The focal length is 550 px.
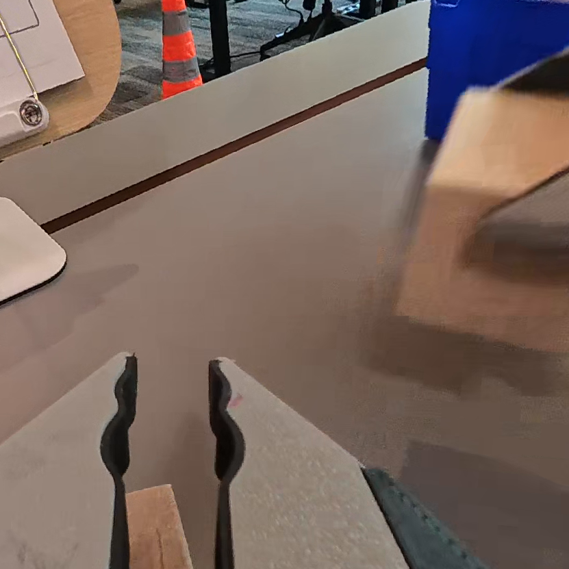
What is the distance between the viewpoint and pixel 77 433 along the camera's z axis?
93 millimetres

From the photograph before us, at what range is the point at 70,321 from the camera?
331mm

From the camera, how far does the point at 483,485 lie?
0.767ft

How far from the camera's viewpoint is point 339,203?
440mm

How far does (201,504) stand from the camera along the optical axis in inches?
8.73

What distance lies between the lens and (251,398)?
113 mm

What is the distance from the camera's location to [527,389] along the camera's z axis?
0.28 metres

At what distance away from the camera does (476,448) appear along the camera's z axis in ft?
0.82

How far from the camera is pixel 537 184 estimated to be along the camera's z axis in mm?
156
